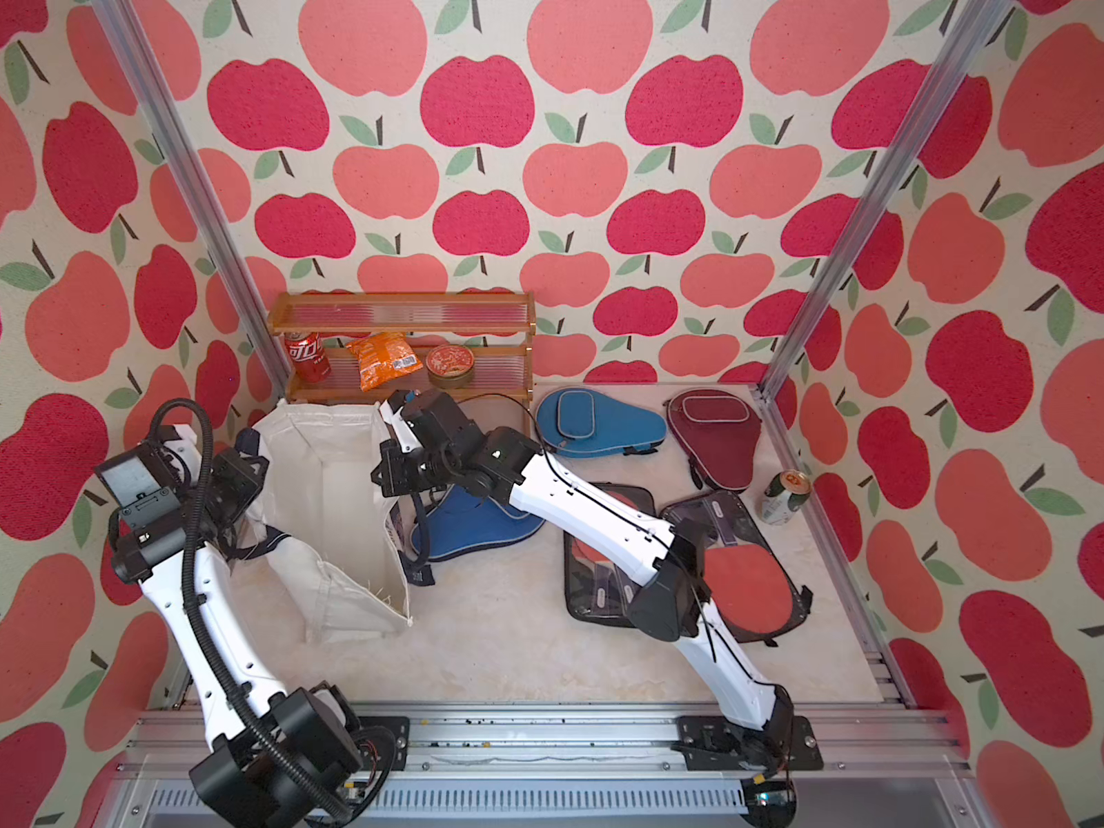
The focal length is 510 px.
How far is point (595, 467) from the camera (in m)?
1.076
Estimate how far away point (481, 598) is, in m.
0.906
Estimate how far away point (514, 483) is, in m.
0.568
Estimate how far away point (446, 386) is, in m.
1.020
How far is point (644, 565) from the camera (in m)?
0.529
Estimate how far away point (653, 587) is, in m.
0.513
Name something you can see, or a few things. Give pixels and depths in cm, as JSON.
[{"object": "red soda can", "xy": [306, 352], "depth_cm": 95.7}, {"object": "orange snack bag", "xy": [383, 357], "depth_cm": 100.6}, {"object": "round gold red tin", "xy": [448, 367], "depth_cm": 100.3}]
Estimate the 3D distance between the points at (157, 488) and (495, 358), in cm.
80.7
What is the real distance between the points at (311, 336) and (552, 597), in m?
0.656
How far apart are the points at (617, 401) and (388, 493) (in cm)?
66.0
